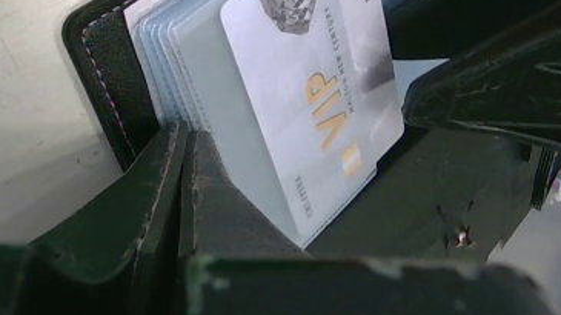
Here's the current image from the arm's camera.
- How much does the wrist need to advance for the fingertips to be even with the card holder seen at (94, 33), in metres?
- 0.006 m.
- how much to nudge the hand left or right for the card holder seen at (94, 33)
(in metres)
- Left 0.019 m.
